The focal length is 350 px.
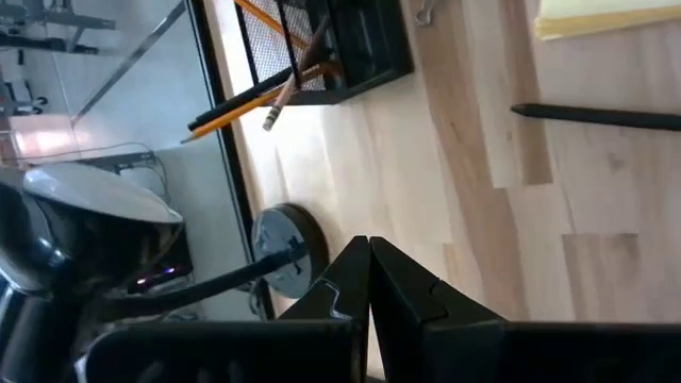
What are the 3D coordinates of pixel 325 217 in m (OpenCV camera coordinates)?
(-0.022, 0.029, 0.428)

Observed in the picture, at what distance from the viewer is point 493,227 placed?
0.959ft

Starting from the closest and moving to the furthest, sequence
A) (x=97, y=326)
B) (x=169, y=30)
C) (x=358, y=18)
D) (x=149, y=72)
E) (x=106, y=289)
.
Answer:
(x=106, y=289) → (x=97, y=326) → (x=358, y=18) → (x=169, y=30) → (x=149, y=72)

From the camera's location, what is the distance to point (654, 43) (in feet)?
0.675

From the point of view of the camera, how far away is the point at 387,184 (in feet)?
1.165

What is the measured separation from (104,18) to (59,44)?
74.5cm

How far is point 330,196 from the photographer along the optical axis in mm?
415

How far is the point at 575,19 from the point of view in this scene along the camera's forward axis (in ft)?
0.710

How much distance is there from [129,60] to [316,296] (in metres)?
3.479

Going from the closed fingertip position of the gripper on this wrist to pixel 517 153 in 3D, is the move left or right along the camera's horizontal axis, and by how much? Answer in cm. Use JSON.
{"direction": "right", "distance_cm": 12.6}

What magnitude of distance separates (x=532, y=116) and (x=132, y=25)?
3272 millimetres

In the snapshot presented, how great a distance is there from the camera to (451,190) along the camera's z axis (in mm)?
311

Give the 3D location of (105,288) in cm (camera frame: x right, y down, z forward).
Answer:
(-17.5, 7.0, 25.2)

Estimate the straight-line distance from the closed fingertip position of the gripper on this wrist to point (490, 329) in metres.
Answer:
0.071

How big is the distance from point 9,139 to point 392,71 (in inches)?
216.27

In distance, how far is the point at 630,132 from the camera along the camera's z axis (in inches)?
8.69

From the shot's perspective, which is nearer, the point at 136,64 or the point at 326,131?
the point at 326,131

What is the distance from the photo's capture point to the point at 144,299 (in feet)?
1.127

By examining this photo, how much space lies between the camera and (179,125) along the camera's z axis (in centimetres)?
251.1

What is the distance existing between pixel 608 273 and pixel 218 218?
2404mm

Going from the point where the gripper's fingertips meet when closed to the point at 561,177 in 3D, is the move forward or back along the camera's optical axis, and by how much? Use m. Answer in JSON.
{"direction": "forward", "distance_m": 0.142}

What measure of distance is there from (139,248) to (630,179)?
337 millimetres

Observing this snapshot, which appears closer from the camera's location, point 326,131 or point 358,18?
point 358,18

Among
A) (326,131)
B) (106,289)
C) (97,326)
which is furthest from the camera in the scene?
(326,131)

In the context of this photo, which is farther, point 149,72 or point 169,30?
point 149,72

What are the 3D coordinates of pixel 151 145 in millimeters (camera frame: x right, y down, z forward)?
(-1613, -415, 2883)

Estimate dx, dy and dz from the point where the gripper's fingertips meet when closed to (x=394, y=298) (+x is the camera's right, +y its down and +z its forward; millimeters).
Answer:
(1, 3, -36)
